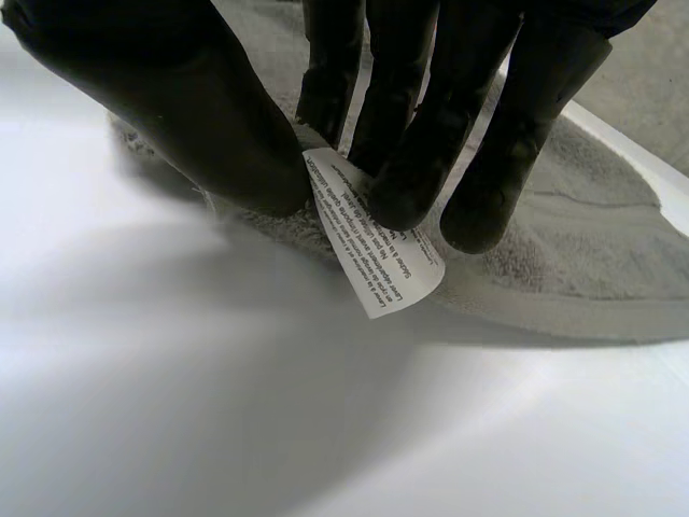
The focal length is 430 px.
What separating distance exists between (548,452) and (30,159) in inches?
7.68

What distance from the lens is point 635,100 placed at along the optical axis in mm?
638

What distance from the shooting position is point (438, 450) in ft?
0.401

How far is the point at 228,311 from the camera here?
5.09 inches

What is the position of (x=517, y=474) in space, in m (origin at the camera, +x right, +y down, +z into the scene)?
(0.052, 0.065, 0.125)

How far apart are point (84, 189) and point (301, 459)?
0.366 ft

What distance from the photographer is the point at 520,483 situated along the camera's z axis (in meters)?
0.123

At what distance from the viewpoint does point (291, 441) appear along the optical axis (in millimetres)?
112

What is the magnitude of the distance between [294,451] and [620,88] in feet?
2.512

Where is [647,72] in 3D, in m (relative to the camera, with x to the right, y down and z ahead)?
(0.454, -0.270, 0.622)

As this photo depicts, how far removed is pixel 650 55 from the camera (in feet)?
2.015

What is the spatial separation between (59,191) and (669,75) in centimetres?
76.7

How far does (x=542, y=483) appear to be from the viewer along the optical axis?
0.411 ft

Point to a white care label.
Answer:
(377,253)

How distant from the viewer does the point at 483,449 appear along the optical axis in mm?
126
